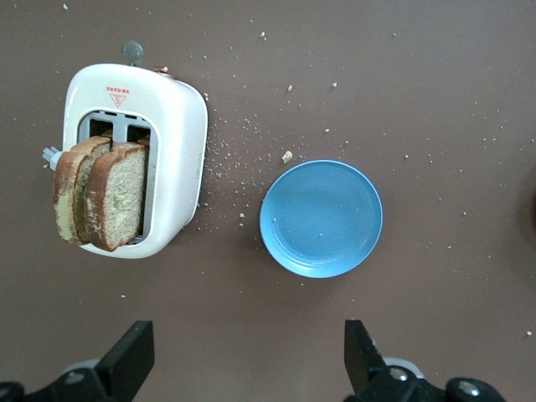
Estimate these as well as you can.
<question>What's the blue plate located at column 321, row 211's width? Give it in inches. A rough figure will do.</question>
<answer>Approx. 8 in.</answer>
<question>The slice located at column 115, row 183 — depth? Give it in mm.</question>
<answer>Approx. 312 mm.</answer>
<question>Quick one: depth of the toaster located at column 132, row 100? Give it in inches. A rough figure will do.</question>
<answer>Approx. 13 in.</answer>
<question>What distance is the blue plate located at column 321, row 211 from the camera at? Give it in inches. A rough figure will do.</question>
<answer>Approx. 21 in.</answer>
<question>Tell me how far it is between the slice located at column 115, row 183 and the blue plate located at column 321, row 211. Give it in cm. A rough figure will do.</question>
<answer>Approx. 32 cm.</answer>
